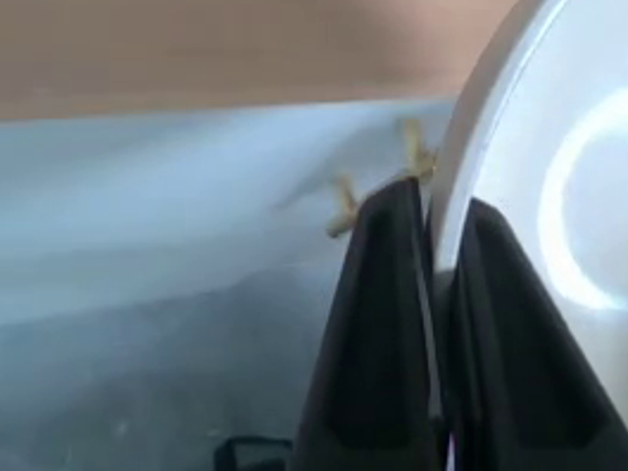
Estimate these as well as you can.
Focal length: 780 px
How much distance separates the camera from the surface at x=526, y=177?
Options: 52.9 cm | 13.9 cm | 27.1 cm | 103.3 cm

13.9 cm

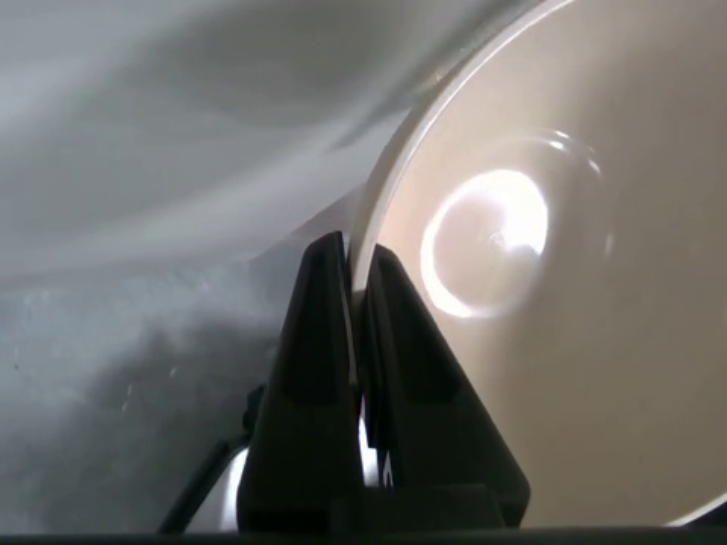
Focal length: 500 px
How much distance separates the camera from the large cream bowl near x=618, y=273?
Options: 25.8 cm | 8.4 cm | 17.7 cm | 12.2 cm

17.7 cm

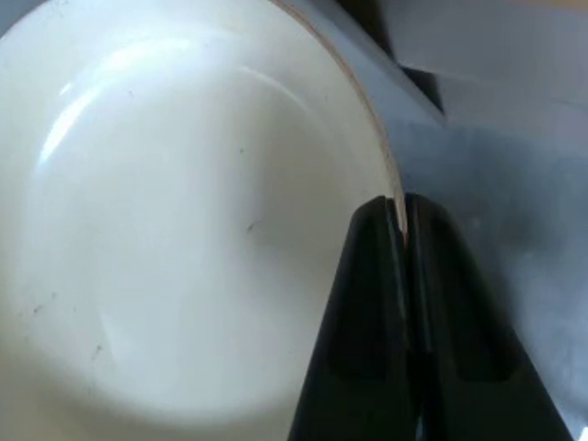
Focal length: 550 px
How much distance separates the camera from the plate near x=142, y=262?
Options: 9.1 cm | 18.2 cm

18.2 cm

